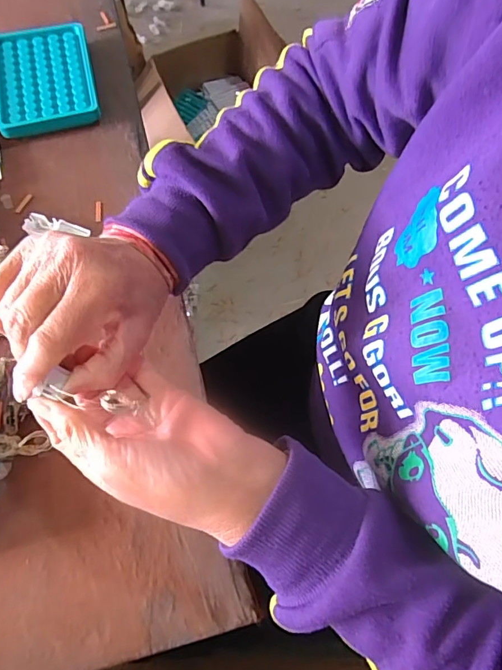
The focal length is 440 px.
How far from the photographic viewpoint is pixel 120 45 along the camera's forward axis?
507mm

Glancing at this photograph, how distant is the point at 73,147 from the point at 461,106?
36.4cm

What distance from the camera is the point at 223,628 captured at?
0.278 metres

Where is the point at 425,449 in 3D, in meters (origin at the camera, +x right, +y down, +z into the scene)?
(0.099, 0.065, 0.248)

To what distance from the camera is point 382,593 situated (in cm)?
21.3

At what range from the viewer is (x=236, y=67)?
1404 mm

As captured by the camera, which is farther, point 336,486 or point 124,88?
point 124,88

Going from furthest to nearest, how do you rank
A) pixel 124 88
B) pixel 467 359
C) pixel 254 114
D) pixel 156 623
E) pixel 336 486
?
1. pixel 124 88
2. pixel 254 114
3. pixel 156 623
4. pixel 336 486
5. pixel 467 359

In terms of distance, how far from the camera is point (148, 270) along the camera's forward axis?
270 mm

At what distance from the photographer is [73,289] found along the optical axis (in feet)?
0.738

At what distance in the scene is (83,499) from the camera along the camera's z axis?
12.15 inches

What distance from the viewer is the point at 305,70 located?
0.318m

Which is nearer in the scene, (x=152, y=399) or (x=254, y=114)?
(x=152, y=399)

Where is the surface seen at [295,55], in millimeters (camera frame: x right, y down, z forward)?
(32, -203, 328)

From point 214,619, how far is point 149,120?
1254 mm

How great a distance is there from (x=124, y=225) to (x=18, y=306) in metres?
0.093

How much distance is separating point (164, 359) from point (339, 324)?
13.8 cm

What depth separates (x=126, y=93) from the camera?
0.474 metres

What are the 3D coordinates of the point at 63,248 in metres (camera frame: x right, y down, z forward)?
(-0.096, -0.044, 0.230)

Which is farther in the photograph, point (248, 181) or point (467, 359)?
point (248, 181)

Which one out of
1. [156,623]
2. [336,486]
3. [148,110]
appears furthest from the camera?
[148,110]

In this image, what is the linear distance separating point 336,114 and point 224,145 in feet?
0.270

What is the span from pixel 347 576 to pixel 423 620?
46 mm
